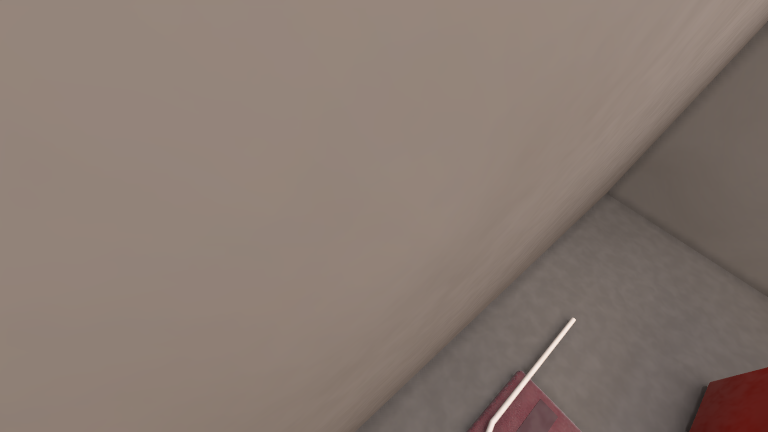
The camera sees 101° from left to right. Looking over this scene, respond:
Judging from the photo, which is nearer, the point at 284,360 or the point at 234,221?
the point at 234,221

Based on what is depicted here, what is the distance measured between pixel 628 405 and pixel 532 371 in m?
0.323

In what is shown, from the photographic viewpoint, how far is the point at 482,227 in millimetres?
252

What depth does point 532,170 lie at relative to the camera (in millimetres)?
237

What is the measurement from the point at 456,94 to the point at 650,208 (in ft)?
6.190

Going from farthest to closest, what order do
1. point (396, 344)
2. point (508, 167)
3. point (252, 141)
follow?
point (396, 344) → point (508, 167) → point (252, 141)

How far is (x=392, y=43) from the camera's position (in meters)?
0.070

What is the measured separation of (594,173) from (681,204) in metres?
1.283

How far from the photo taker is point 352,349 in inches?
9.18

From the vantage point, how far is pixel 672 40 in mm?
262

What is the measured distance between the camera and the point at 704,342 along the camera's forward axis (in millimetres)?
1169

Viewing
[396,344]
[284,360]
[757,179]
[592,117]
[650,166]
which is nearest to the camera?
[284,360]

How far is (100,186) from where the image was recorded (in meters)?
0.051

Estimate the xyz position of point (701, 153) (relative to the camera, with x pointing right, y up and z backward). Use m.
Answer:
(1.284, 0.253, -1.288)

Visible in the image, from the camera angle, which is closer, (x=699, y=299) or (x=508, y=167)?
(x=508, y=167)

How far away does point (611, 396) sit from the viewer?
1.016m

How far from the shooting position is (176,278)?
0.074 metres

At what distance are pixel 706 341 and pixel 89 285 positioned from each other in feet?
5.669

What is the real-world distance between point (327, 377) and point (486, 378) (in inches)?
37.06

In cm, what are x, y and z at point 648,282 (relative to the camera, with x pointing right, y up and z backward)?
(109.1, -27.4, -131.3)

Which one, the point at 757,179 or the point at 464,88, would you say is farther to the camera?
the point at 757,179

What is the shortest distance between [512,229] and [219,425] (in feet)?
1.041

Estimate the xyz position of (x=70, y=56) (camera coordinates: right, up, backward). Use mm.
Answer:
(-38, 19, -39)
